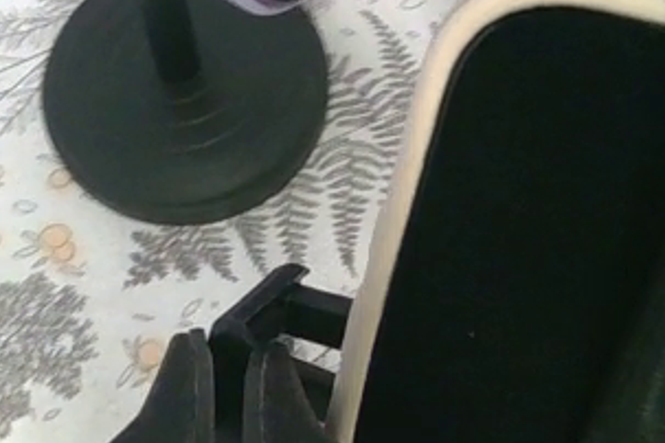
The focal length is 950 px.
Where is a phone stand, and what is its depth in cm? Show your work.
Pixel: (185, 93)
Endpoints: (66, 22), (326, 69)
Apparent span = sqrt((326 - 66)^2 + (69 - 22)^2) = 264 px
Physical span: about 10.4 cm
Distance from the camera = focal length * physical span / apparent span = 950 * 10.4 / 264 = 37.4 cm
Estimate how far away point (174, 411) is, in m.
0.112
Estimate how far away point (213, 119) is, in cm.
34.9
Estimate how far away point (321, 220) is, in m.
0.351
